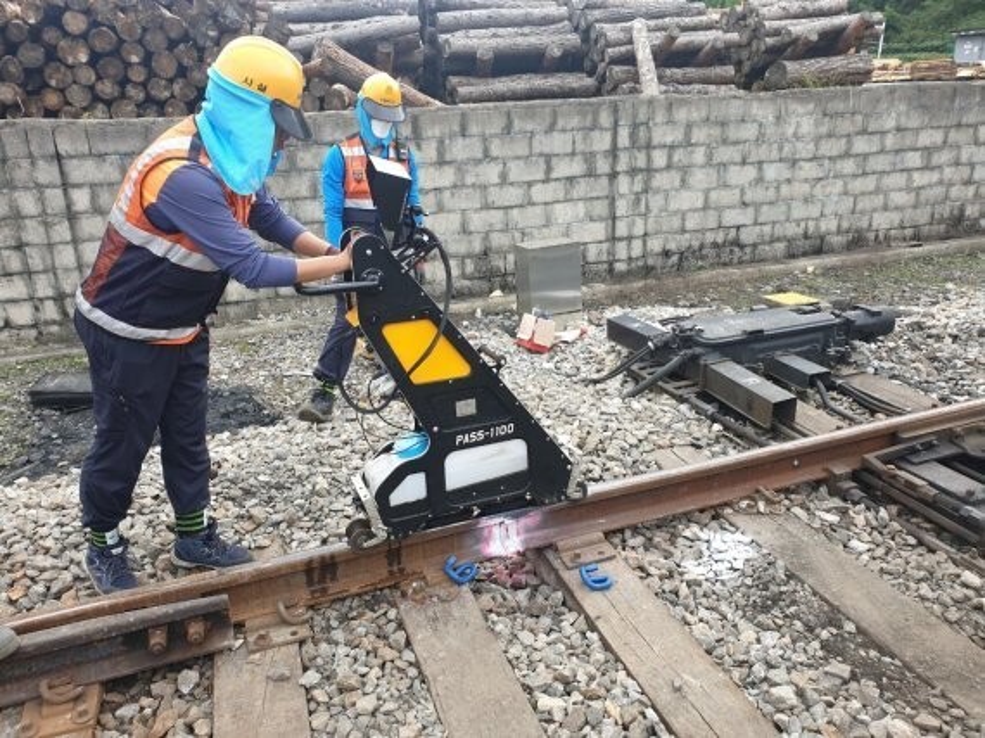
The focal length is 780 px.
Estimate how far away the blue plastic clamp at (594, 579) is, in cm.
330.1
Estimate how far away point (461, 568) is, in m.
3.352
